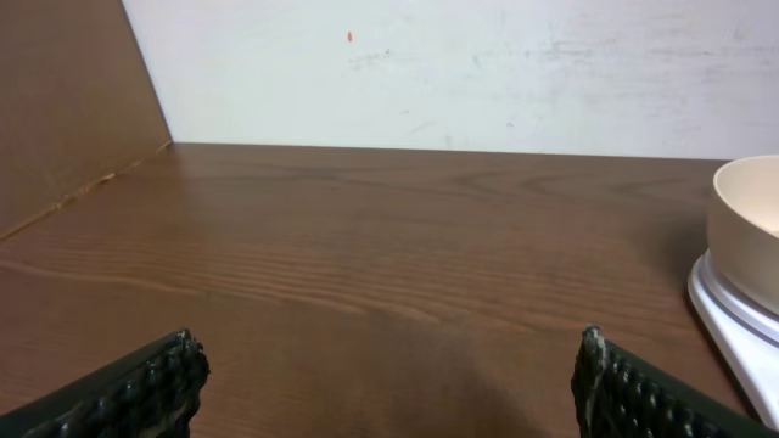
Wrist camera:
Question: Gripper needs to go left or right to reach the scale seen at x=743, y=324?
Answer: Right

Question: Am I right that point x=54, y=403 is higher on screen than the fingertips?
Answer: No

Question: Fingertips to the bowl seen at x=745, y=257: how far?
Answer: 28 cm

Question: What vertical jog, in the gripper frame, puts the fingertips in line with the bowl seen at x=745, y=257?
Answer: 6 cm down

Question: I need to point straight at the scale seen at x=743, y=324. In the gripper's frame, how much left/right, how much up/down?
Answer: 24 cm right / 11 cm down

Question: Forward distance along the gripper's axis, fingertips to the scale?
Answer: 14 cm

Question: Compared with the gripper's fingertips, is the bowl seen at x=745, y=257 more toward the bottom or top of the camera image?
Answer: Top

